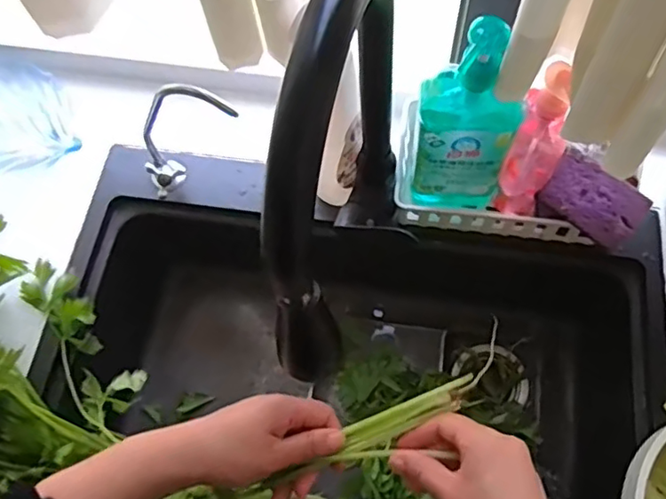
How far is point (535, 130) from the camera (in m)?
0.582
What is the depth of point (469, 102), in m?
0.565
